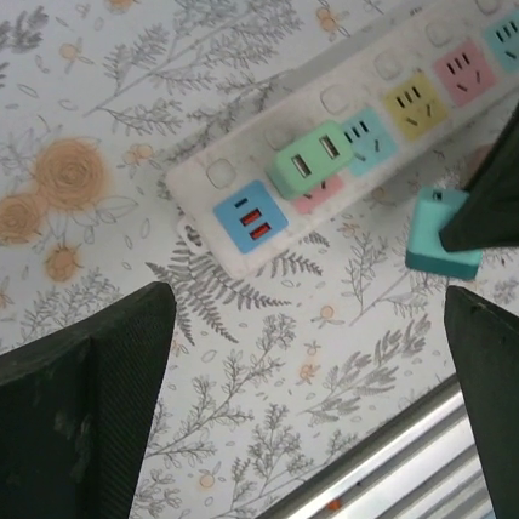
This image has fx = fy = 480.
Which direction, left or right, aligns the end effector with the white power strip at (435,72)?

Right, as far as I can tell.

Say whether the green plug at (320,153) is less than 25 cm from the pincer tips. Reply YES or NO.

YES

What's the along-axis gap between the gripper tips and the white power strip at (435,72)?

7.7 in from the fingertips.

